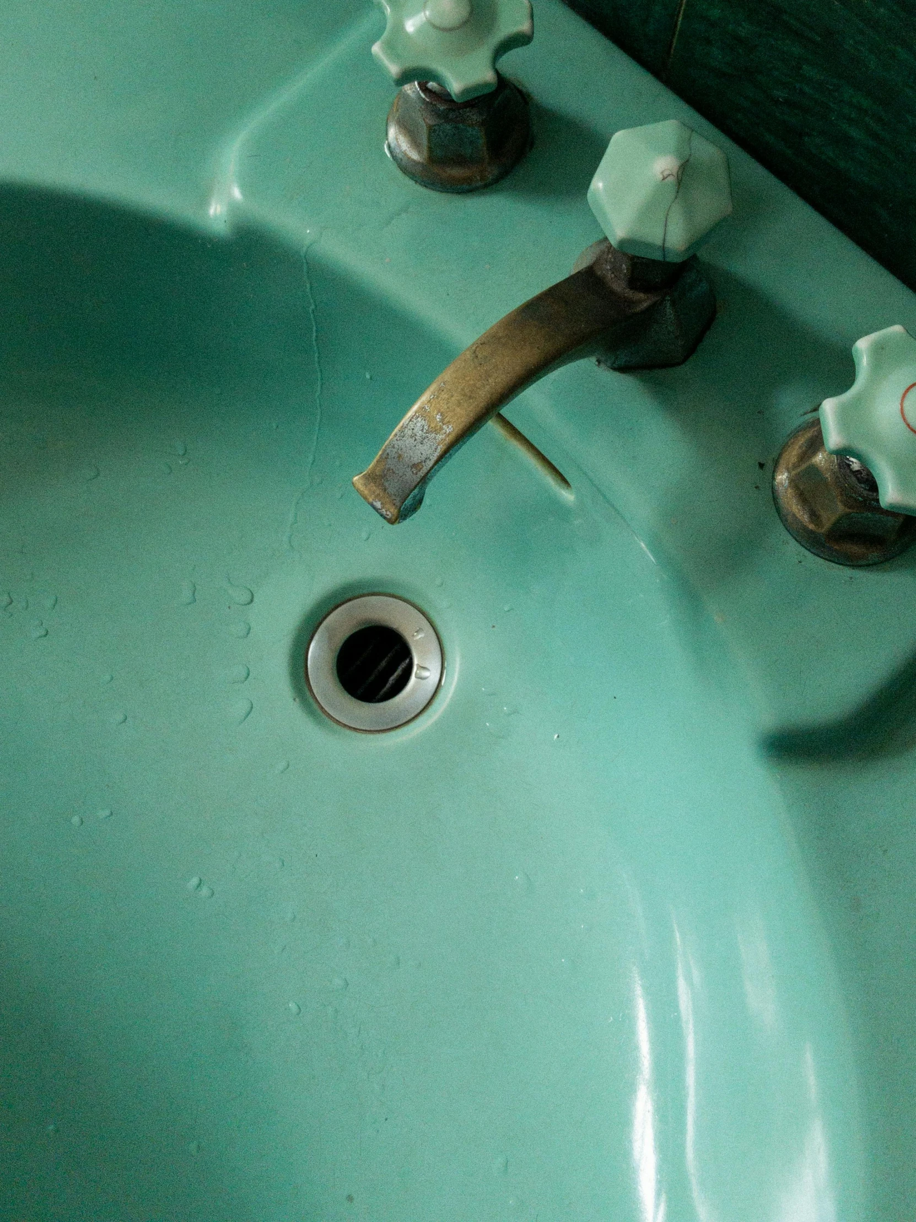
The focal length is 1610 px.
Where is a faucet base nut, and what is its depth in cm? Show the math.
Pixel: (458, 136)
Edges: (387, 139), (530, 132)
Span in the image = sqrt((530 - 387)^2 + (139 - 132)^2) = 143 px
Physical span: about 5.5 cm
Distance = focal length * physical span / span in the image = 1610 * 5.5 / 143 = 61.9 cm
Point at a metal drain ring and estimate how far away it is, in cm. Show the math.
Pixel: (366, 620)
Edges: (321, 710), (425, 616)
Span in the image = sqrt((425 - 321)^2 + (710 - 616)^2) = 140 px
Physical span: about 6.1 cm
Distance = focal length * physical span / span in the image = 1610 * 6.1 / 140 = 70.2 cm
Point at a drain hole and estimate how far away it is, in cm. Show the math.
Pixel: (374, 663)
Edges: (357, 699), (392, 628)
Span in the image = sqrt((392 - 357)^2 + (699 - 628)^2) = 79 px
Physical span: about 3.5 cm
Distance = focal length * physical span / span in the image = 1610 * 3.5 / 79 = 71.3 cm
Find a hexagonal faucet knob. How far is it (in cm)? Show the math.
Pixel: (661, 190)
Edges: (609, 238), (714, 144)
Span in the image = sqrt((714 - 609)^2 + (238 - 144)^2) = 141 px
Physical span: about 4.6 cm
Distance = focal length * physical span / span in the image = 1610 * 4.6 / 141 = 52.5 cm
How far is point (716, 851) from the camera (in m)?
0.595
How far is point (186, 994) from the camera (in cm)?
63.5
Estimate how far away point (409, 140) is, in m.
0.623
